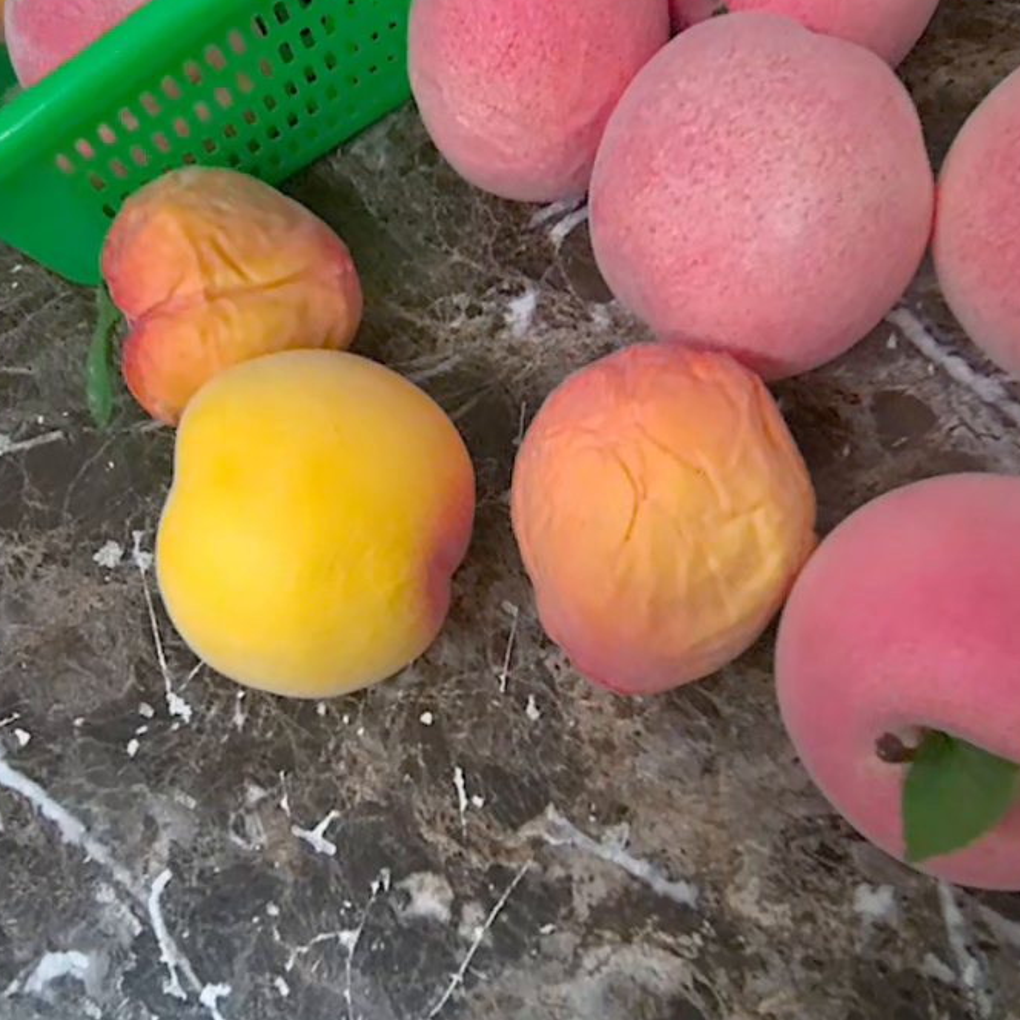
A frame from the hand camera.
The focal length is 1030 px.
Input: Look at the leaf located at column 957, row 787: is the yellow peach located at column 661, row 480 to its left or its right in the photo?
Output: left
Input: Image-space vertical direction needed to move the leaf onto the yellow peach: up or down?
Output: up
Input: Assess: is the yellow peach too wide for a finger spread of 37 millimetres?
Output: Yes
